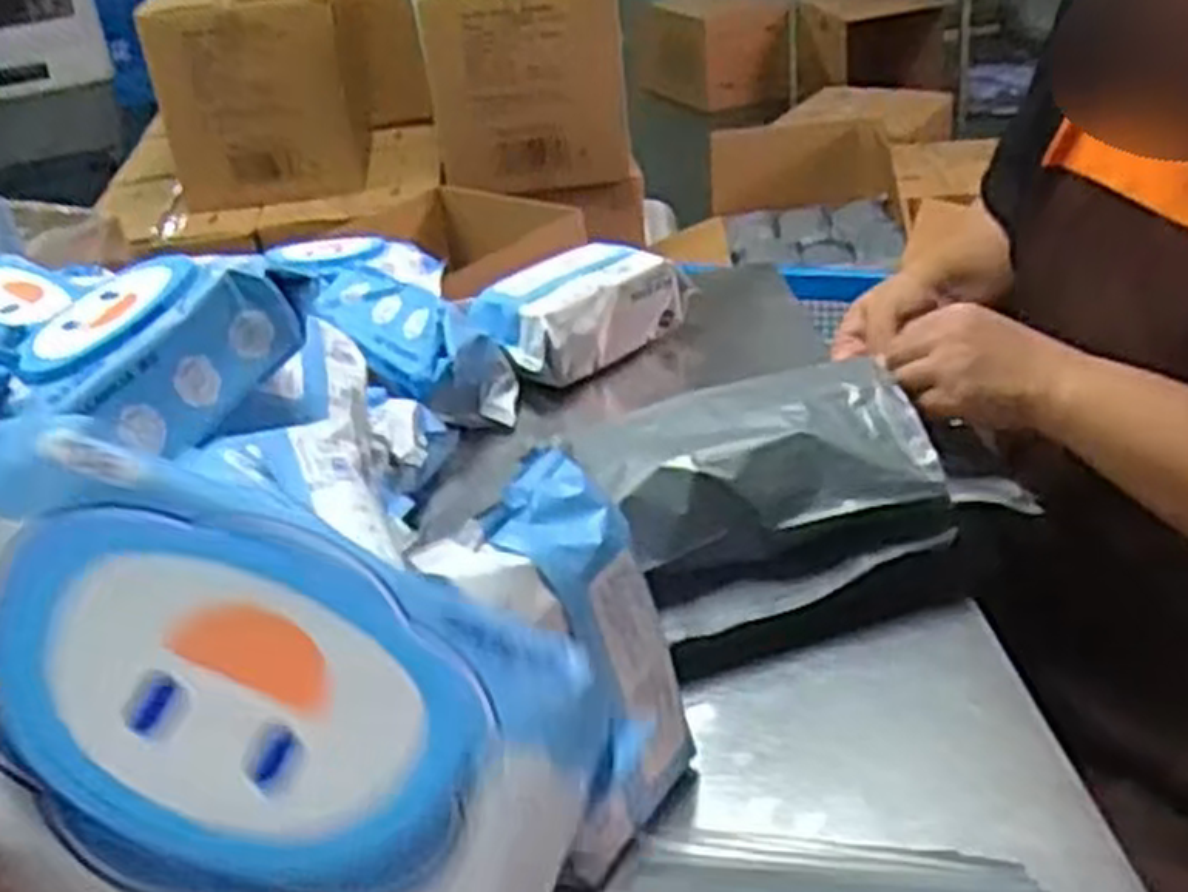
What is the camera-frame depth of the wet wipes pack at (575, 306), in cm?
103.6
